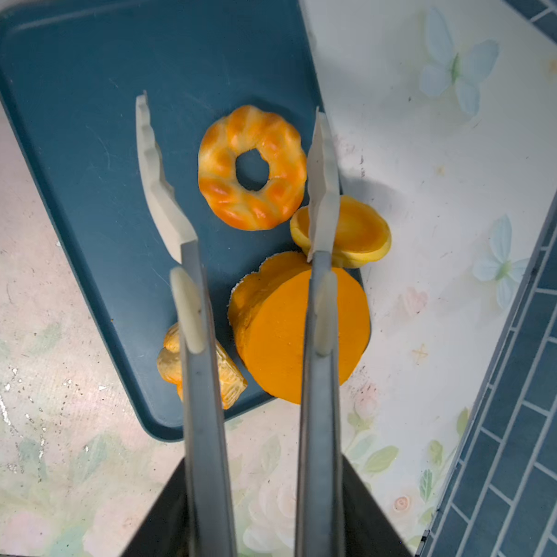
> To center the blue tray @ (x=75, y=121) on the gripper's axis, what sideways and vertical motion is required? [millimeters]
Go 157 mm left and 89 mm up.
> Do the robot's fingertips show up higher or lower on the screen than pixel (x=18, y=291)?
The robot's fingertips are lower in the image.
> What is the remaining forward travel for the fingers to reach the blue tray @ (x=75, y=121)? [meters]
About 0.247 m.
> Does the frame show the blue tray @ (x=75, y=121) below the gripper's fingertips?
No.
